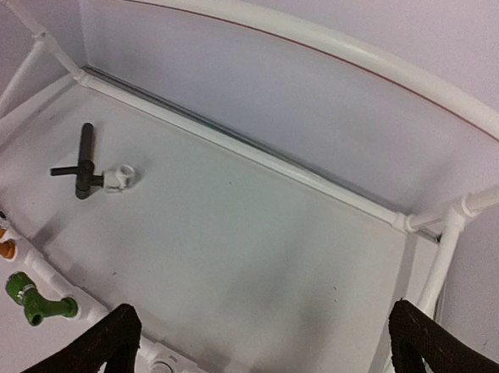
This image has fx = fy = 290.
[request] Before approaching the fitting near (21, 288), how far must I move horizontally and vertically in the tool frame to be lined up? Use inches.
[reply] Go 11.4 in left and 5.5 in down.
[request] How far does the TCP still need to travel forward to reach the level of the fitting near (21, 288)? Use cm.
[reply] 9.6 cm more.
